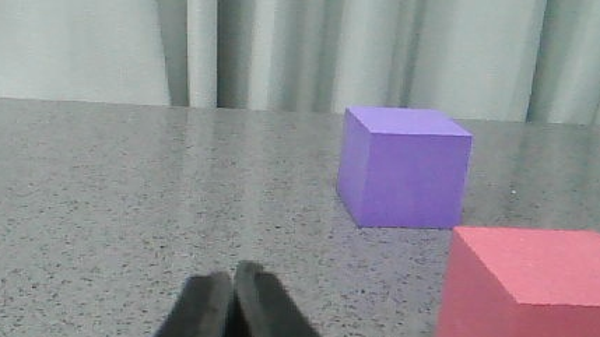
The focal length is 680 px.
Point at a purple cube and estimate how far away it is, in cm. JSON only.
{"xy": [404, 155], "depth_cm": 39.9}
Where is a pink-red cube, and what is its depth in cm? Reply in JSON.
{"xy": [557, 336], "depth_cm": 22.3}
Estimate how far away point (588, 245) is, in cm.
26.3
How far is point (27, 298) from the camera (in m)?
0.31
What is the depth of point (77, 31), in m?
0.64
